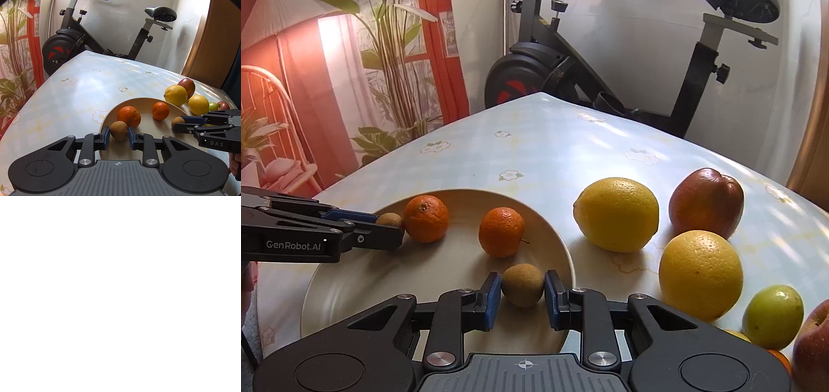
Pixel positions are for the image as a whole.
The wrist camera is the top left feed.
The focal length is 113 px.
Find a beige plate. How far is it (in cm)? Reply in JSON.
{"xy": [150, 131], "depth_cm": 20.1}
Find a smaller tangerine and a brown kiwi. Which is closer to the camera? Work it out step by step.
Smaller tangerine: at (160, 111), depth: about 20.1 cm
Brown kiwi: at (118, 130), depth: about 14.4 cm
Depths: 14.4 < 20.1
Answer: brown kiwi
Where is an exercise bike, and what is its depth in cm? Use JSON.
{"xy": [84, 39], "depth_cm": 71.5}
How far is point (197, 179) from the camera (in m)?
0.04
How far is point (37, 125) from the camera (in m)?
0.17
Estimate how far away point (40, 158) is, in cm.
5.2
